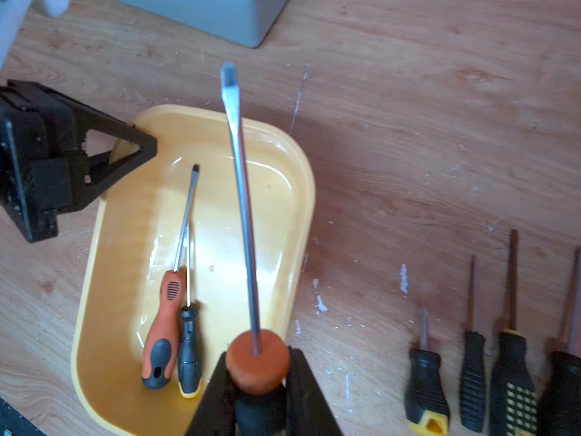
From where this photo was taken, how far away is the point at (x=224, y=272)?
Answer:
I'd estimate 25.2 centimeters.
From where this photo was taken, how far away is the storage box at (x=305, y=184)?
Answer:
I'd estimate 19.2 centimeters.
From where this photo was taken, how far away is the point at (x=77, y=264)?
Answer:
I'd estimate 29.8 centimeters.
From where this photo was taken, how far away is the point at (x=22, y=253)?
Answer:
I'd estimate 30.3 centimeters.
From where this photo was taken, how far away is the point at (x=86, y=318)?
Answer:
I'd estimate 19.4 centimeters.
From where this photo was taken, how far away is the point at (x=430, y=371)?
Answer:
I'd estimate 24.2 centimeters.
